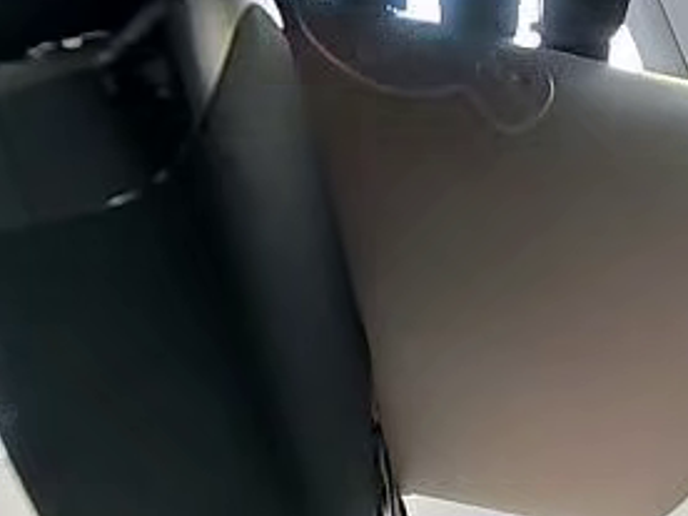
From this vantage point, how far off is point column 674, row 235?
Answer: 9.1 cm
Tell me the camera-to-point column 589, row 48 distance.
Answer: 12.7 cm
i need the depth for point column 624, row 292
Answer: 9.1 cm
